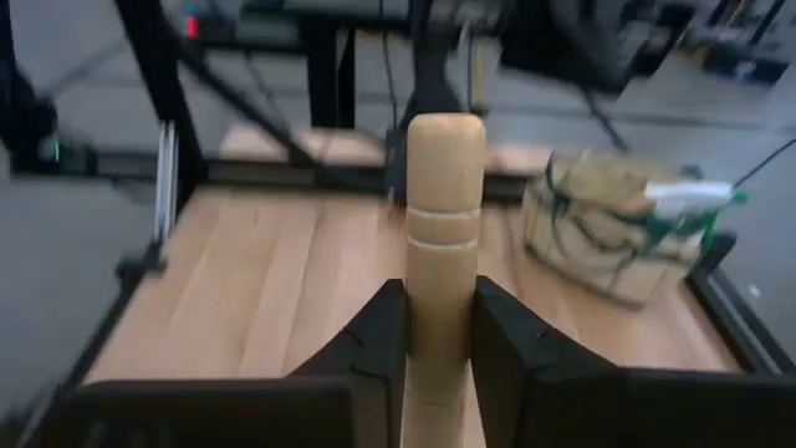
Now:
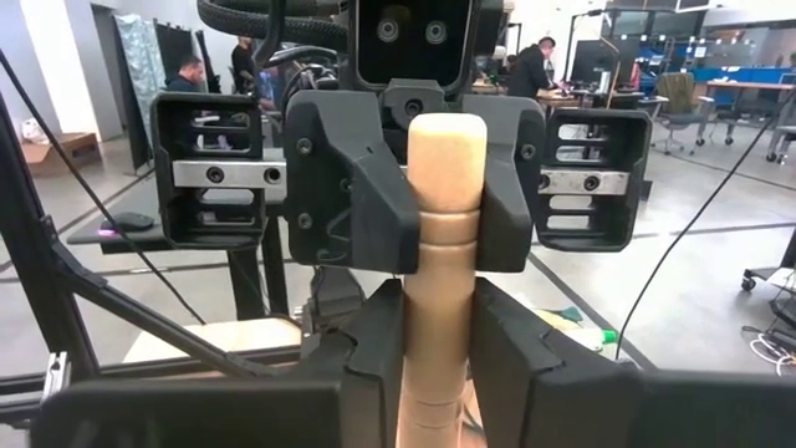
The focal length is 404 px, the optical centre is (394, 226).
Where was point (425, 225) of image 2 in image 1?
moved
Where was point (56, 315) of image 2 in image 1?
[167, 89]
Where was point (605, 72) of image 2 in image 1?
out of view
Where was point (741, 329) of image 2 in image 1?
out of view
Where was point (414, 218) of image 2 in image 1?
moved
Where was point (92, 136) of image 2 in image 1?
out of view
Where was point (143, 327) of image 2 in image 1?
[246, 115]
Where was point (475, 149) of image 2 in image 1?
moved
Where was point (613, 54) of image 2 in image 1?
out of view
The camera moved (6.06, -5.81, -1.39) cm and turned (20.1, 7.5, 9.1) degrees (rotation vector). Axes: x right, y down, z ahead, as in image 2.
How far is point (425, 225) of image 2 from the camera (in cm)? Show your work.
Same point in image 1: it moved, so can't triangulate
Depth ≈ 8.8 cm
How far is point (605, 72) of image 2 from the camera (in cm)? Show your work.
Same point in image 1: out of view, so can't triangulate
Depth ≈ 430.2 cm
